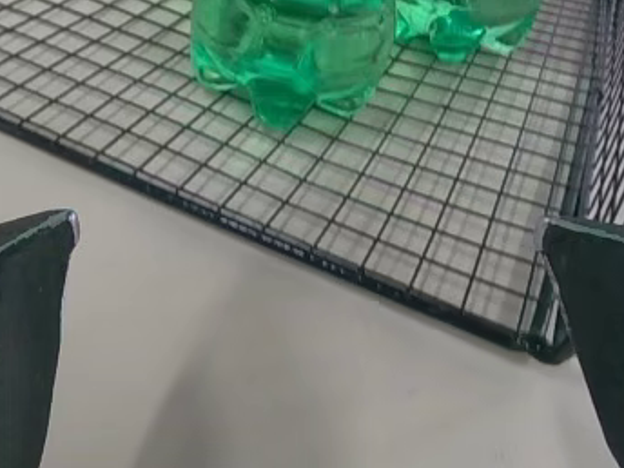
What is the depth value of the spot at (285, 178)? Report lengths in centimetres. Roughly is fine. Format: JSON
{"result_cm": 21}
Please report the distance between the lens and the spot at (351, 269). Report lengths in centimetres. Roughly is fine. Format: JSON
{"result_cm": 18}
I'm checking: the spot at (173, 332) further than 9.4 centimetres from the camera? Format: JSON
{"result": true}
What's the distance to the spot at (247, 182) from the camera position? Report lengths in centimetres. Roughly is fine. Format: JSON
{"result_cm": 20}
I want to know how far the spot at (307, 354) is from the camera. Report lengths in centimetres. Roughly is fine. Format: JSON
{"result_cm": 16}
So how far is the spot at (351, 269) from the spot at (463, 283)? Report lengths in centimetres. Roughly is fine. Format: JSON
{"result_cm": 3}
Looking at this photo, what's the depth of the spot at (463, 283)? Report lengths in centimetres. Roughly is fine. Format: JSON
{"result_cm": 19}
